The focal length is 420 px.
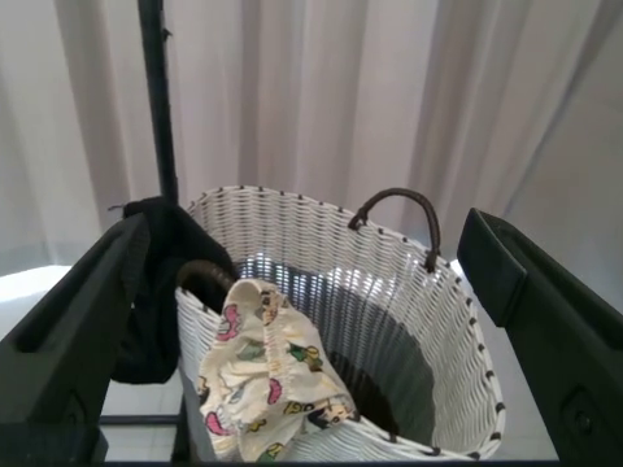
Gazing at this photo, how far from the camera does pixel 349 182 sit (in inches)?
43.09

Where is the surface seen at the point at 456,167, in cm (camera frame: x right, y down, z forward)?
(37.4, -17.0, 112.4)

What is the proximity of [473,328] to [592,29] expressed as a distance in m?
0.89

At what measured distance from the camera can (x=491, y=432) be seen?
0.38m

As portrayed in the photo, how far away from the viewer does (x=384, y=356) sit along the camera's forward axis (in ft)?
2.30

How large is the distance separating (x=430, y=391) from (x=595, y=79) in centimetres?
86.2

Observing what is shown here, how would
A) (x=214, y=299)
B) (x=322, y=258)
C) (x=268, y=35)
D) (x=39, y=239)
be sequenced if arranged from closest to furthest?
(x=214, y=299)
(x=322, y=258)
(x=268, y=35)
(x=39, y=239)

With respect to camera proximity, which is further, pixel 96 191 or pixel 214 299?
pixel 96 191

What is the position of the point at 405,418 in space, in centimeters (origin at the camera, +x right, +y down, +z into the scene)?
(14.0, 27.8, 64.1)

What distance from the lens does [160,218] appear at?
42.5 cm

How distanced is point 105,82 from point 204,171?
0.974 ft

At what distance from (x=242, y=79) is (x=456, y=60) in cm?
49.4

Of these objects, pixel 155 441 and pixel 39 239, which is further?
pixel 39 239

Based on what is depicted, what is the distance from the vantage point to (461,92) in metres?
1.03

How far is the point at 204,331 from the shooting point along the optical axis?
43.4 cm

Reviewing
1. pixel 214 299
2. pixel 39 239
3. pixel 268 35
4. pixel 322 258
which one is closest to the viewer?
pixel 214 299

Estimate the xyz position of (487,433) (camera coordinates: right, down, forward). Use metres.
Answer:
(0.156, 0.179, 0.386)

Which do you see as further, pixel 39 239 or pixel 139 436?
pixel 39 239

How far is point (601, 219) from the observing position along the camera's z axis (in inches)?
38.47

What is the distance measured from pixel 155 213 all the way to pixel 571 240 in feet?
3.26

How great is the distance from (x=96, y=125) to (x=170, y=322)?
0.70 metres

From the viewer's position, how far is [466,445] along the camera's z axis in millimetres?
421

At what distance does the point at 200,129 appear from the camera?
96.1cm
